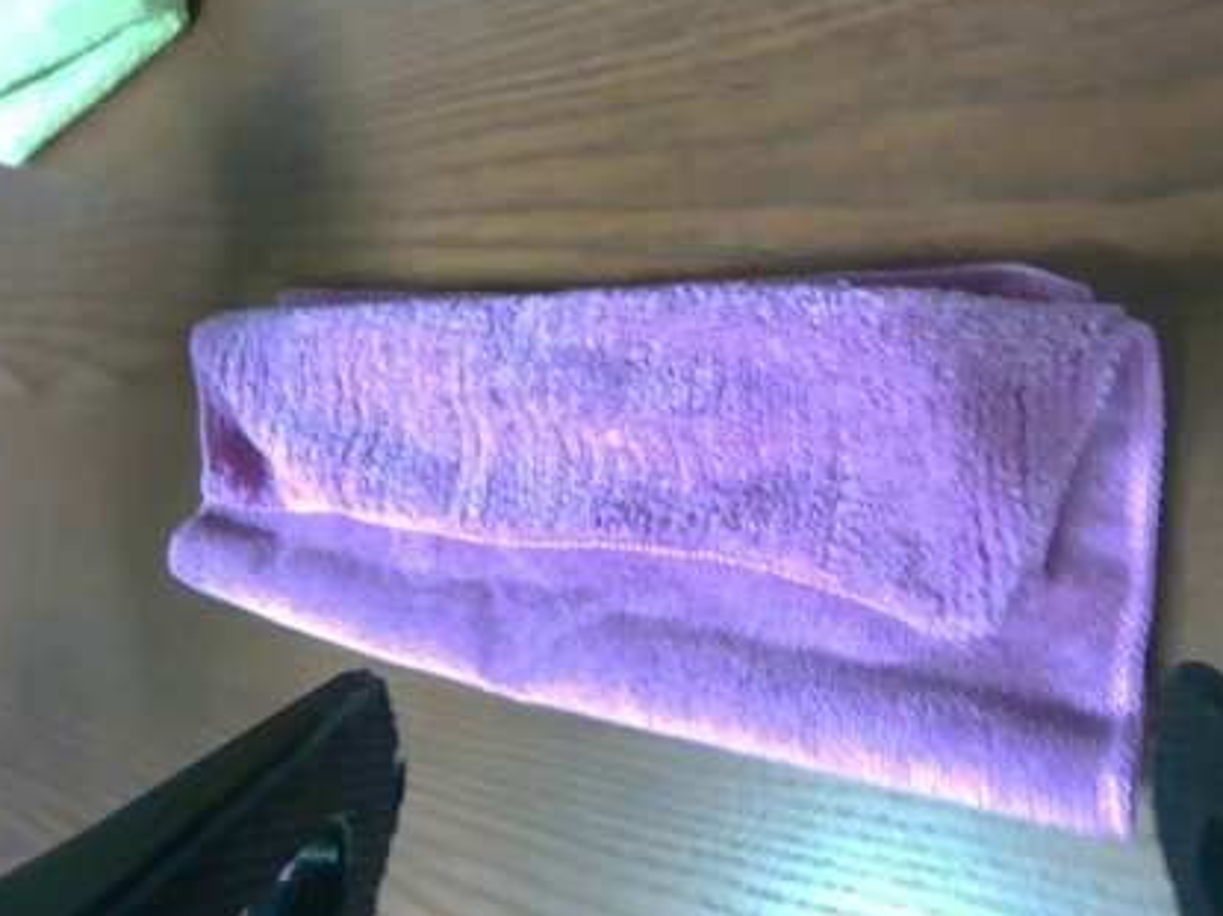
(1) Does the cloth located at (744, 516) stretch wider than 0.051 metres? Yes or no?
Solution: Yes
(2) Give the depth of the cloth located at (744, 516) relative to the camera. I need it in metres.
Solution: 0.225 metres
